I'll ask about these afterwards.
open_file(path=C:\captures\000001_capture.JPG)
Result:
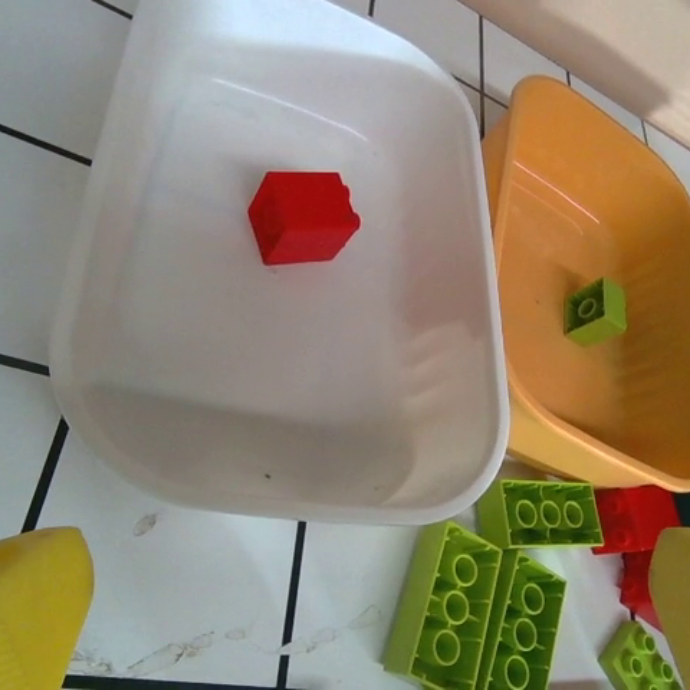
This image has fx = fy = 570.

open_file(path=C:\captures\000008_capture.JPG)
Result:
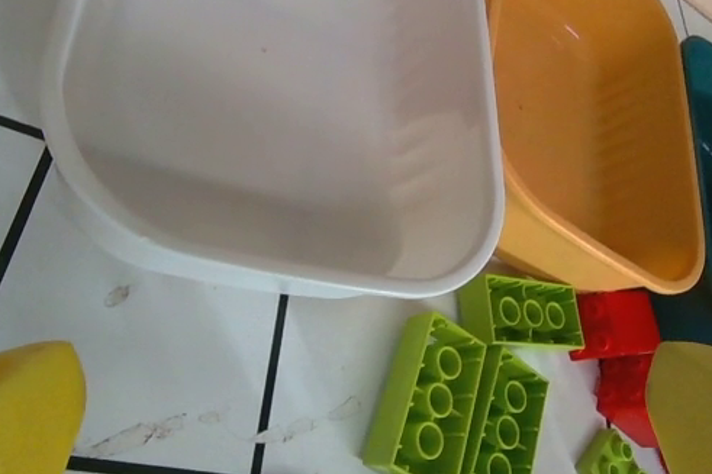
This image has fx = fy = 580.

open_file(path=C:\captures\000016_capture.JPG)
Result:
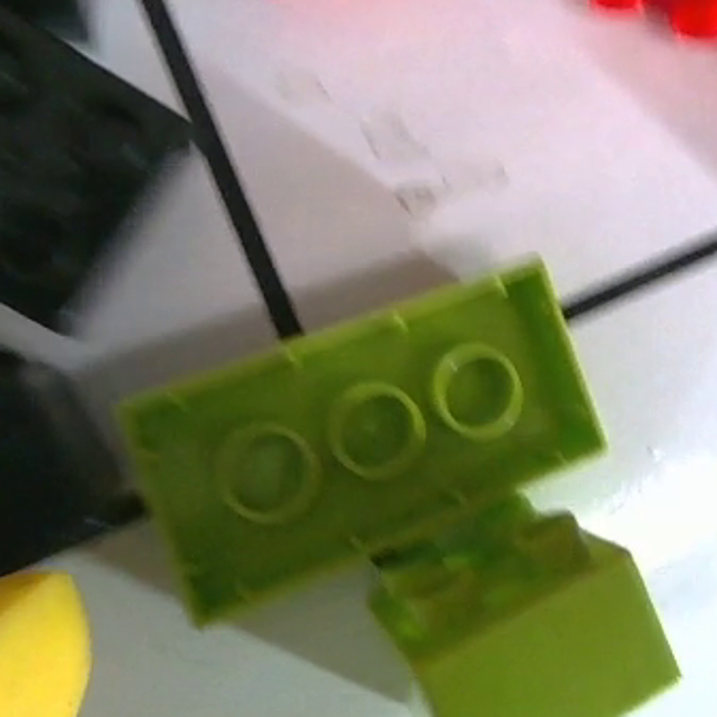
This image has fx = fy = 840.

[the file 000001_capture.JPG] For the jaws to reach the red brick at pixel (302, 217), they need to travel 2.9 cm to the left, 1.1 cm up and 18.6 cm forward.
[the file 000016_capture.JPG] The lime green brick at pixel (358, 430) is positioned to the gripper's left.
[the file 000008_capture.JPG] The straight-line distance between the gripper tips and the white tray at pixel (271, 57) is 19.9 cm.
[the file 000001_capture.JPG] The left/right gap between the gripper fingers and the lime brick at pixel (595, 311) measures 14.3 cm to the right.
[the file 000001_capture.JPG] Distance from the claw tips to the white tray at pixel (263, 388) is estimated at 16.3 cm.
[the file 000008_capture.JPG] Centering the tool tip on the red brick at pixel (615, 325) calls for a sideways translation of 13.1 cm to the right.
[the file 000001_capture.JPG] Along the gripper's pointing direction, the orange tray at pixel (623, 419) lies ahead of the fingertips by 22.7 cm.
